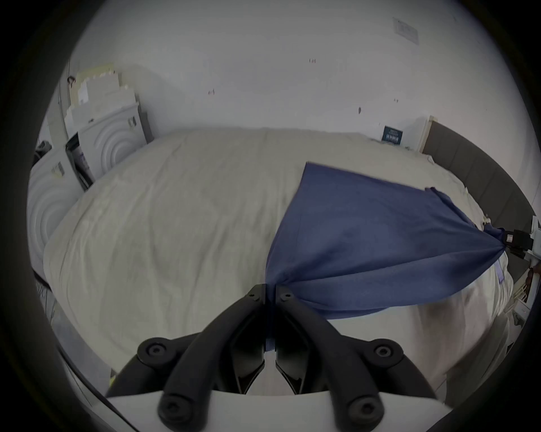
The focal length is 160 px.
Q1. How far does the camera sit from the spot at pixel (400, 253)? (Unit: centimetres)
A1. roughly 23.2 centimetres

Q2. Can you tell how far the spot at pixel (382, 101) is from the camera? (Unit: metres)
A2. roughly 0.701 metres

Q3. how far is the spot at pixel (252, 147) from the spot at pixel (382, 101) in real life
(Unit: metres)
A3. roughly 0.955 metres

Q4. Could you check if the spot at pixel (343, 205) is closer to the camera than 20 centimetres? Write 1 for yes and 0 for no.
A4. 0

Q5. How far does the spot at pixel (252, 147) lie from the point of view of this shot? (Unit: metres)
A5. roughly 0.590 metres

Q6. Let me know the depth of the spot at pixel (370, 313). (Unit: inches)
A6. roughly 7.0 inches

